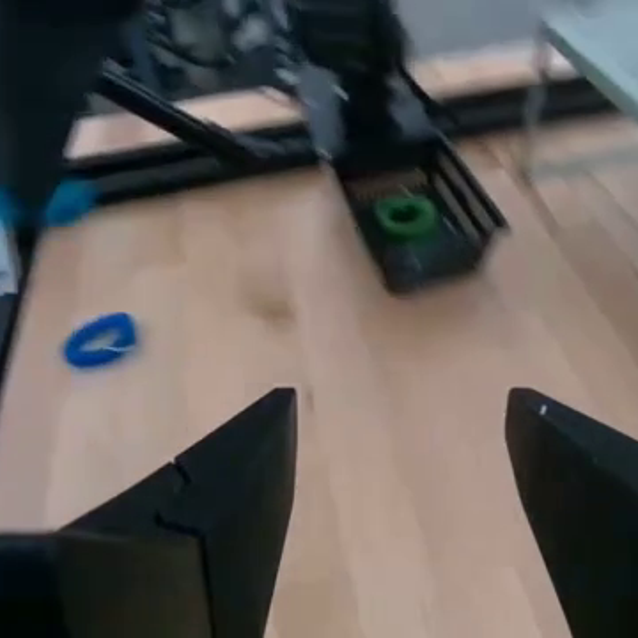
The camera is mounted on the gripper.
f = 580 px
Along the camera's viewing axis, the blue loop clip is 48 cm out.
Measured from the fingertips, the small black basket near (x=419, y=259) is 35 cm away.
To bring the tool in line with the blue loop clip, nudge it left.
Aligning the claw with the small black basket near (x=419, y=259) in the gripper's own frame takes 4 cm right and 6 cm down.
